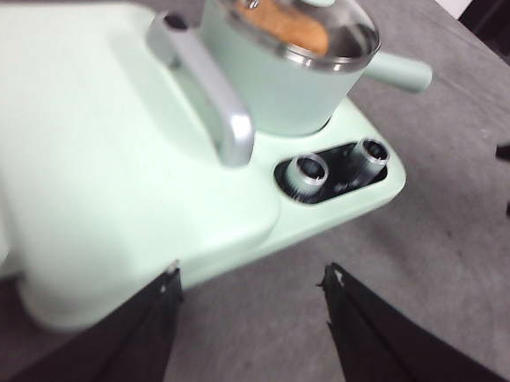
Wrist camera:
Robot, how far forward along the tool axis is the lid near [310, 34] from your fingertips? I need it in mm. A rough figure will do. Leave out the unit.
271
Does the end effector have to travel left to line up with the lid near [310, 34]?
no
